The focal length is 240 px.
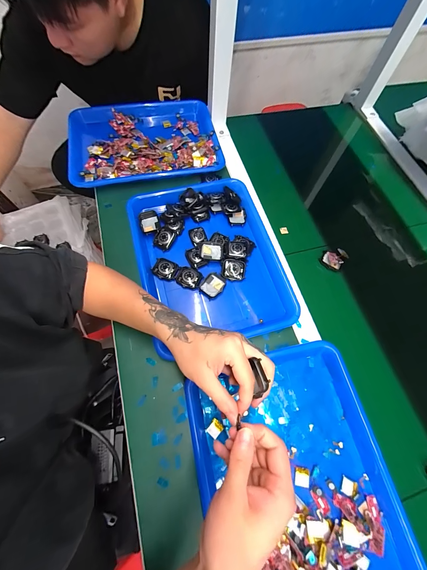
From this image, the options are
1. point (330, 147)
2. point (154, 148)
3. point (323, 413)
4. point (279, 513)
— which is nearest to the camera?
point (279, 513)

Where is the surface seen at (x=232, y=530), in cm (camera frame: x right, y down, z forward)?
(1.6, 20.2, 19.7)

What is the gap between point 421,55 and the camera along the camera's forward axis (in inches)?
45.67

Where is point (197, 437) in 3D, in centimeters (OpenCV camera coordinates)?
(-2.3, 22.1, 34.8)

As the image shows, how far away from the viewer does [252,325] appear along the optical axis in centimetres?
41.4

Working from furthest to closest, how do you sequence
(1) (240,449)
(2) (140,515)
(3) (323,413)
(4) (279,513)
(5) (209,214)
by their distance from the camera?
1. (5) (209,214)
2. (3) (323,413)
3. (2) (140,515)
4. (1) (240,449)
5. (4) (279,513)

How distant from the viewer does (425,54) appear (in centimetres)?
116.1

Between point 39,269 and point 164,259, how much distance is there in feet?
0.636

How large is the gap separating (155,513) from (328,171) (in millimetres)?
1003

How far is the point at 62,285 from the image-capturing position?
335 mm

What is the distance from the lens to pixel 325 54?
104.2 cm

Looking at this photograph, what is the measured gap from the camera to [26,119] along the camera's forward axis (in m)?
0.630

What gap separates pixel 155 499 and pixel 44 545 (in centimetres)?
13.2

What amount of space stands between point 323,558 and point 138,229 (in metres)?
0.542

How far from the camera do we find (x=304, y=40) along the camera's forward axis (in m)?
0.962

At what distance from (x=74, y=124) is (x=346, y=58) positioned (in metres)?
1.253

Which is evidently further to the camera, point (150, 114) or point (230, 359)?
point (150, 114)

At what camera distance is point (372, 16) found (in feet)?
3.317

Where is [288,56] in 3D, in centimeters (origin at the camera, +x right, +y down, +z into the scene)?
(31.9, -97.1, 101.7)

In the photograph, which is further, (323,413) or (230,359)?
(323,413)

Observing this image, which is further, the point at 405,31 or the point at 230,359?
the point at 405,31

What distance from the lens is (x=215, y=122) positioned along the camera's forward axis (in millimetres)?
603

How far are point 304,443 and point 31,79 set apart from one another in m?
1.067
